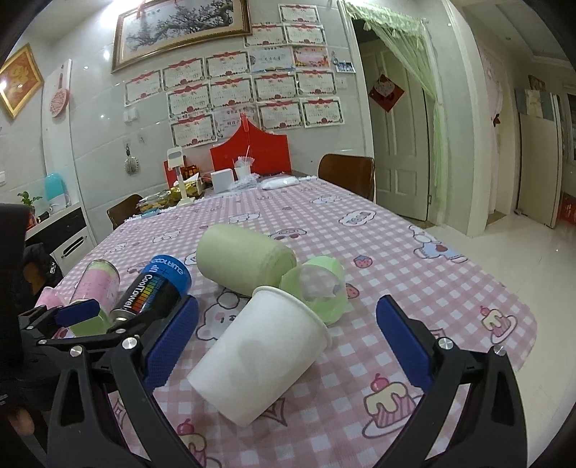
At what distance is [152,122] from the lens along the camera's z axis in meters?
1.048

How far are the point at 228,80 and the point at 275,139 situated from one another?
517 mm

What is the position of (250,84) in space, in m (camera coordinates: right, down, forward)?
(-0.221, -0.909, 1.106)

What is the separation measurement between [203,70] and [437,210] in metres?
2.292

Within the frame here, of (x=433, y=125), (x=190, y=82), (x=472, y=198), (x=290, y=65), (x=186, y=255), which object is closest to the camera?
(x=186, y=255)

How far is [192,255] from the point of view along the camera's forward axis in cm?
38.5

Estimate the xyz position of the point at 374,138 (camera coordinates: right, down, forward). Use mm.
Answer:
(951, -1056, 2125)

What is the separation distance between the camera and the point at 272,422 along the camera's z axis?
0.115 m

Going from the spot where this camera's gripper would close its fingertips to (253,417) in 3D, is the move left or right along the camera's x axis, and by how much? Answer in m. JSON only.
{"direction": "left", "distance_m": 0.022}

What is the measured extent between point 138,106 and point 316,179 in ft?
3.928

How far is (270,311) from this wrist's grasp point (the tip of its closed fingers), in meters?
0.018

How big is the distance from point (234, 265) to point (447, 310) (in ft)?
0.758

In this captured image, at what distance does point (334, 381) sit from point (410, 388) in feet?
0.201

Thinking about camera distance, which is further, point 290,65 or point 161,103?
point 290,65

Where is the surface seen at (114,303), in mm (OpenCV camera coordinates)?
(-232, 92, 223)

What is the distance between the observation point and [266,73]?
1097 millimetres

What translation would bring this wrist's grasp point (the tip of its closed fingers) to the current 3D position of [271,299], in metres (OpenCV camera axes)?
(-0.011, 0.006, 0.015)

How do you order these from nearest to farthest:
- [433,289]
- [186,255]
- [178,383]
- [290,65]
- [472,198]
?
1. [178,383]
2. [433,289]
3. [186,255]
4. [290,65]
5. [472,198]

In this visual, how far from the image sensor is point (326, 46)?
108.0cm

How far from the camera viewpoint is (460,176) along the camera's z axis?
1.511 m

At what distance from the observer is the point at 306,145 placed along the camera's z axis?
1326 millimetres

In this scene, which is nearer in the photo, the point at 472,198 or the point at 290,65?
the point at 290,65

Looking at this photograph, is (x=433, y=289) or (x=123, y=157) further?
(x=123, y=157)

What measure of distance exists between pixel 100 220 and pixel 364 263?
1.676m

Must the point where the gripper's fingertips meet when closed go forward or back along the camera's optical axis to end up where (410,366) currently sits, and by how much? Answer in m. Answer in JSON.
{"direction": "back", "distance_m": 0.060}

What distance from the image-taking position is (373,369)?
0.145 m

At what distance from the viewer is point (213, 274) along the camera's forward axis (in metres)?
0.247
